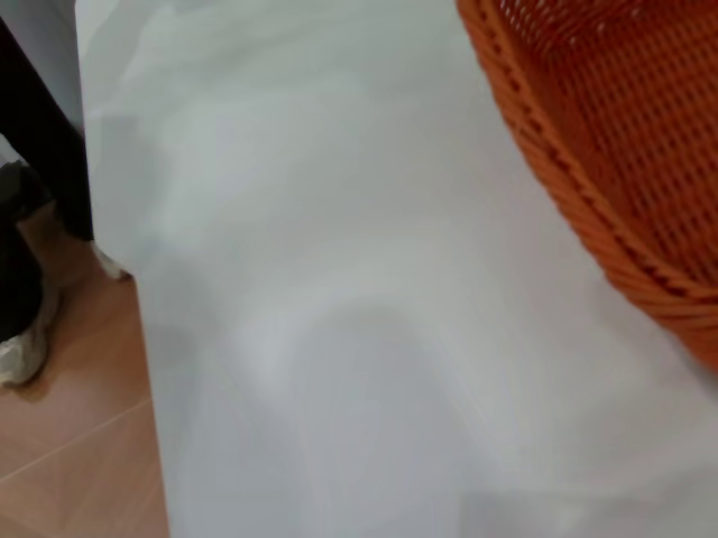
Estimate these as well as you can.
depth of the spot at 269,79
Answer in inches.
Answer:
20.1 in
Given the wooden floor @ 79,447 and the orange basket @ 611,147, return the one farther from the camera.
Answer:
the wooden floor
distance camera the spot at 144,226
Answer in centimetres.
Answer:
46.2 cm
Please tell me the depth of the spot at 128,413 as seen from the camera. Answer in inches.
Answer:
50.7 in
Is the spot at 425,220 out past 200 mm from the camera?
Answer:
yes
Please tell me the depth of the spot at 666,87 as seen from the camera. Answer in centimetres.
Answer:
38.9 cm
